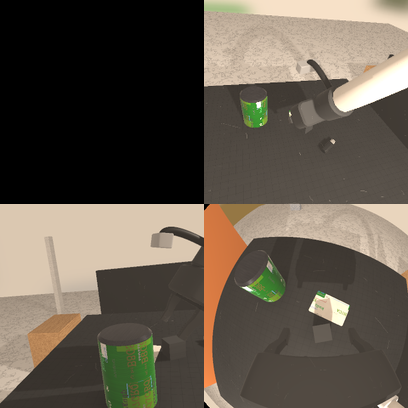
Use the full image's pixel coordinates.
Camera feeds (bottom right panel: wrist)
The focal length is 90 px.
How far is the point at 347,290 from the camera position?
0.21 meters

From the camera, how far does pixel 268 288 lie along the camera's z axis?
155mm

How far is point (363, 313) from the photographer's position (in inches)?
7.60

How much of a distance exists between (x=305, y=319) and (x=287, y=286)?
96mm

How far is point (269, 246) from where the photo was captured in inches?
10.52

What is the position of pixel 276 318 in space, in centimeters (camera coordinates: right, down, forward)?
(-7.3, 3.0, 21.2)

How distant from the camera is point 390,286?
19.7cm

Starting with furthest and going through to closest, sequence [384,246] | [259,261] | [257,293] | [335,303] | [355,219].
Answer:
1. [355,219]
2. [384,246]
3. [335,303]
4. [257,293]
5. [259,261]

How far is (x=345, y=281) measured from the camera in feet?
0.70

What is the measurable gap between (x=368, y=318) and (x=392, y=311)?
0.10m

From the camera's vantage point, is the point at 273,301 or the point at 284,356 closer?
the point at 284,356

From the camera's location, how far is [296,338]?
19.8cm

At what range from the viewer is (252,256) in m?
0.12

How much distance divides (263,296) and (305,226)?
1825mm

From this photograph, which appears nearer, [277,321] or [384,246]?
[277,321]

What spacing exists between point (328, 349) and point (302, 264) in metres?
0.23

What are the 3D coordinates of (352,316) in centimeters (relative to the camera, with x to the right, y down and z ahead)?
(10.9, 2.5, 19.5)
